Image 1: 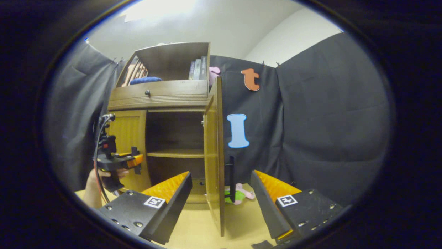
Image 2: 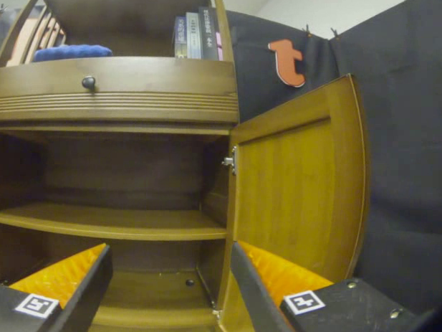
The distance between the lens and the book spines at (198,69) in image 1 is 67 centimeters.
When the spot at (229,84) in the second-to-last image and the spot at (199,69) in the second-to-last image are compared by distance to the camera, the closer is the spot at (199,69) in the second-to-last image.
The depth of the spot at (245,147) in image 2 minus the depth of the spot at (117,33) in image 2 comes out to -36 centimeters.
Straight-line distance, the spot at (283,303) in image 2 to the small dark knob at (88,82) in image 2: 45 centimeters.
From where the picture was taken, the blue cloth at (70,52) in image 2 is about 37 centimeters away.
